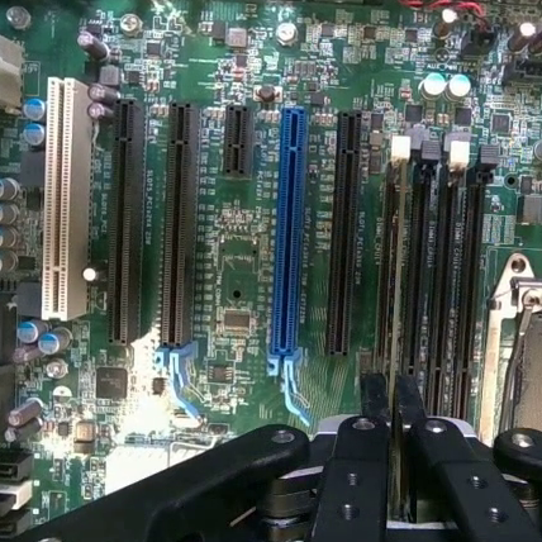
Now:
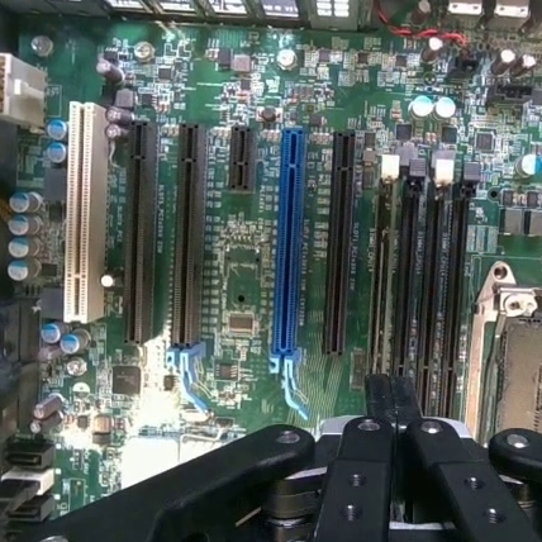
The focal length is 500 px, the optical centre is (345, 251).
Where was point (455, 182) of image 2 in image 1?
[470, 167]
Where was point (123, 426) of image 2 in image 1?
[108, 433]
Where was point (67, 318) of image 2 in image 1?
[45, 315]
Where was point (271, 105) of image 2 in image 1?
[270, 84]
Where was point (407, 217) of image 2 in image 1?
[417, 205]
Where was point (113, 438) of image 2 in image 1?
[97, 447]
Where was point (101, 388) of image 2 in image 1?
[84, 392]
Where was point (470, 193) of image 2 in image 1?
[487, 178]
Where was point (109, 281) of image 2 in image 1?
[92, 275]
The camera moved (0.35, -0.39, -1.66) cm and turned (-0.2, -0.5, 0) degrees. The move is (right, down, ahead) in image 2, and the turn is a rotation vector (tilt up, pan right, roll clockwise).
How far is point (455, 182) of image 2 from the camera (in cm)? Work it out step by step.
Match in image 1: (470, 167)
Lens distortion: small
Corrected for the turn = (470, 167) rotated by (0.2, 0.5, 0) degrees = (475, 165)
Shift in x = 475 - 455 = 20 px
Pixels from centre = 475 - 345 = 130 px
Depth = (focal length * move right - pixels from centre * move ahead) / shift = (500 * 0.35 - 130 * (-1.66)) / 20 = (175 - (-215.8)) / 20 = 390.8 / 20 = 19.5 cm
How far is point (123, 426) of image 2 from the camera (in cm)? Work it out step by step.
Match in image 1: (108, 433)
Lens distortion: small
Corrected for the turn = (108, 433) rotated by (0.2, 0.5, 0) degrees = (114, 430)
Shift in x = 114 - 123 = -9 px, too small to triangulate
Depth by eye ~ 20.9 cm
